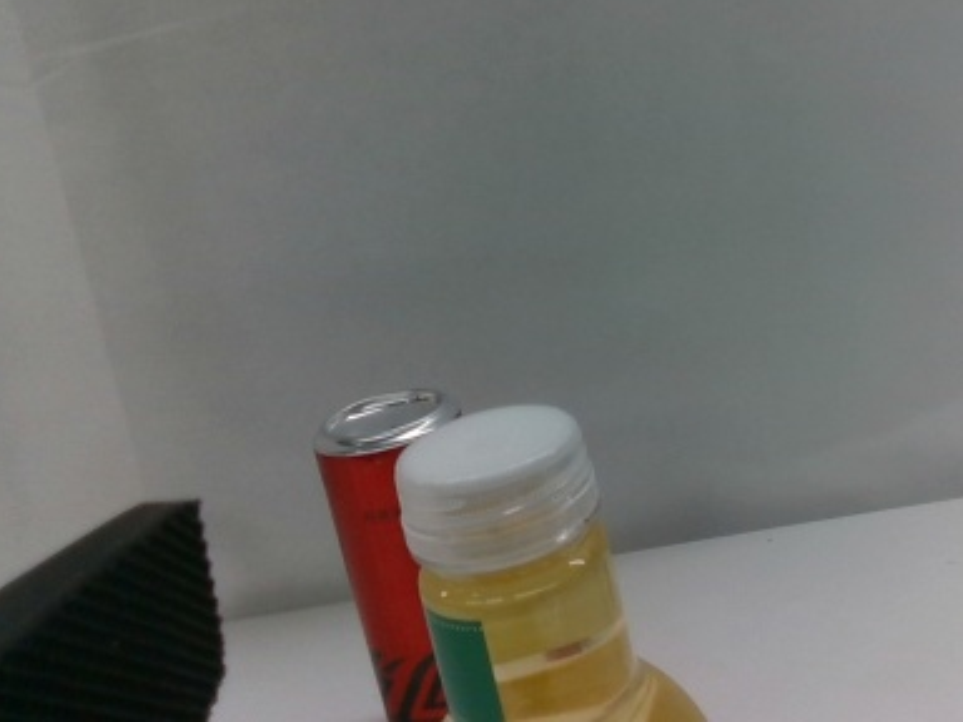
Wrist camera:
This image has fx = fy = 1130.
In the camera's view, would moving the gripper a little to the left bring it sideways nearer to the can at (382, 422)? Answer: yes
If a sensor reports each object's distance from the lens in meters, which reading would be higher, the can at (382, 422) or the bottle at (505, 532)? Answer: the can
When rendering a z-buffer whose values increase with distance from the camera, which has the smaller value, the bottle at (505, 532) or the can at (382, 422)? Answer: the bottle
